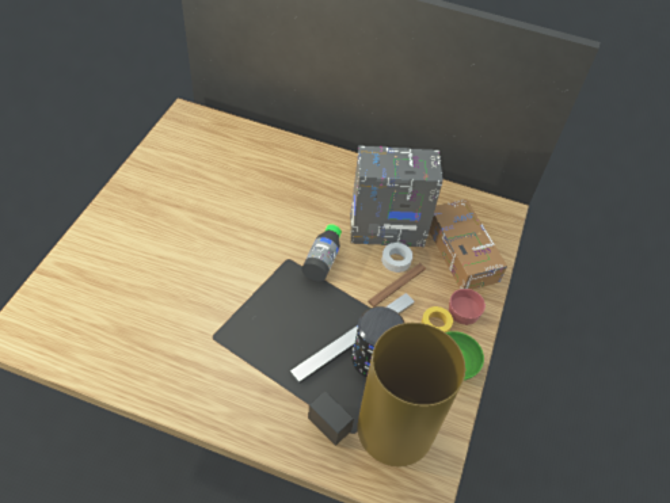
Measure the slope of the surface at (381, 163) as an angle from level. about 0 deg
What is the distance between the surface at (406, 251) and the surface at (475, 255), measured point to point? about 125mm
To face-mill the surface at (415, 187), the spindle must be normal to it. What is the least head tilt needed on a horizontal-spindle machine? about 0 deg
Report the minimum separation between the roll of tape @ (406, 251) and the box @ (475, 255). about 60mm
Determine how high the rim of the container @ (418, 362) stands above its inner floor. about 208mm
